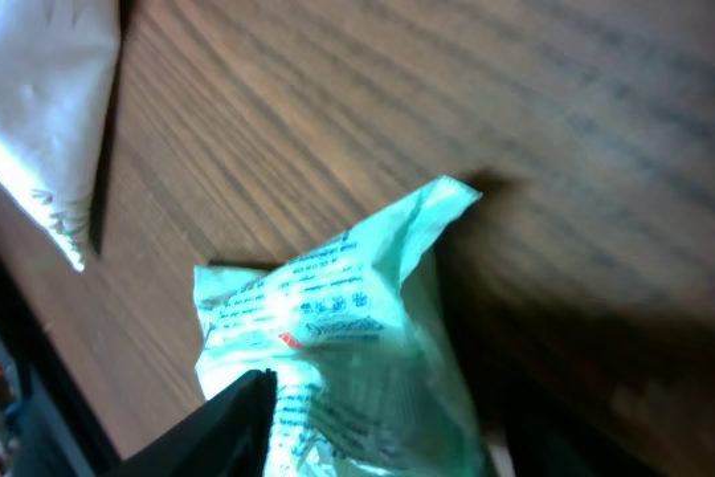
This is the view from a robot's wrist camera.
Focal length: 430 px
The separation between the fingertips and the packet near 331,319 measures 0.021 m.
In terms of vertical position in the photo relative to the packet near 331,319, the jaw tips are further down.
